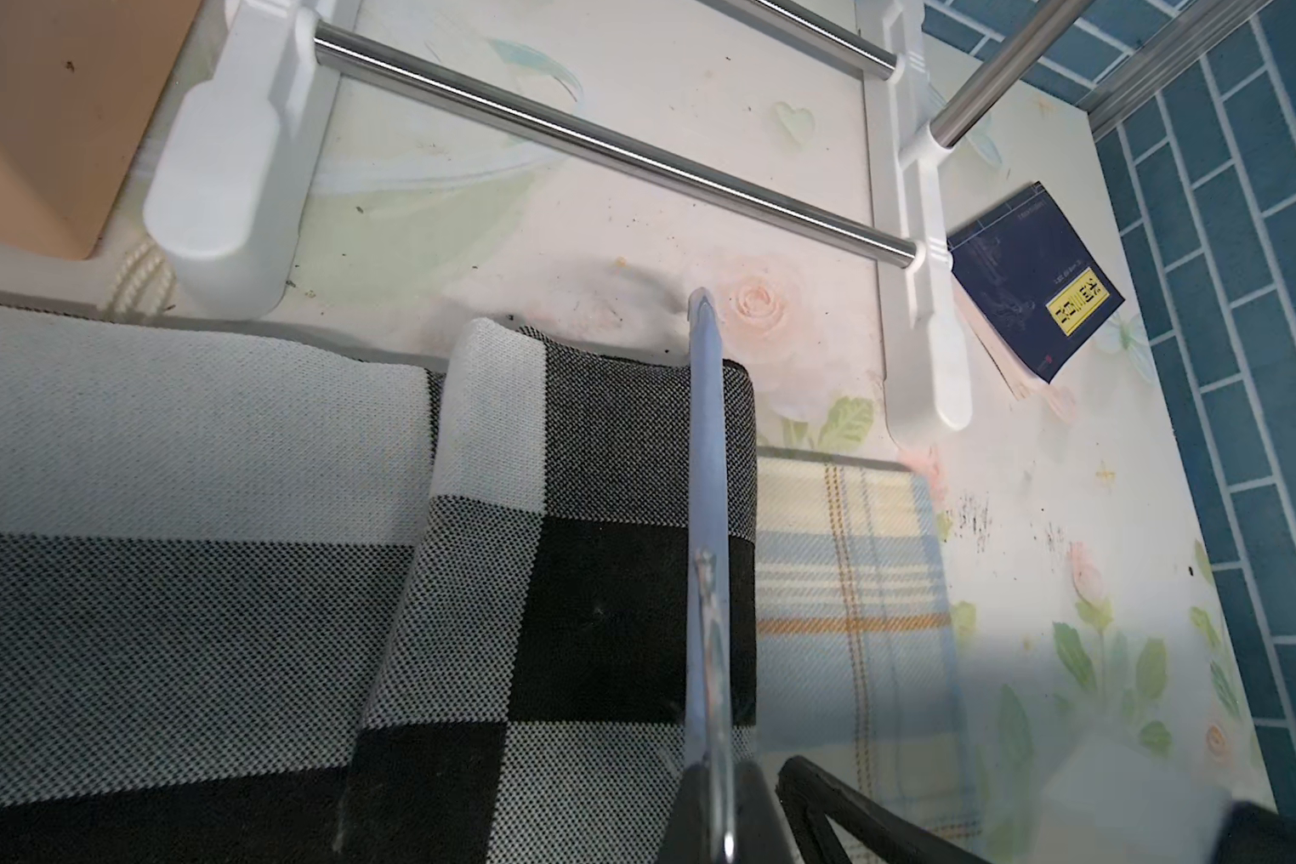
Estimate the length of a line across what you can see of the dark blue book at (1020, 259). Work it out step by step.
True size: about 13.3 cm
Edge pixels: (985, 211), (1081, 344)
Apparent size = sqrt((1081 - 985)^2 + (344 - 211)^2) = 164 px
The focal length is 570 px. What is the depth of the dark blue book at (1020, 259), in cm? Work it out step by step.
Depth = focal length * true size / apparent size = 570 * 13.3 / 164 = 46.2 cm
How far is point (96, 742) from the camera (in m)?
0.174
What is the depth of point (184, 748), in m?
0.183
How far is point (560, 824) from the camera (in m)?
0.217
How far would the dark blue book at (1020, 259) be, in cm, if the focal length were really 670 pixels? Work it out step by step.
Depth = focal length * true size / apparent size = 670 * 13.3 / 164 = 54.3 cm
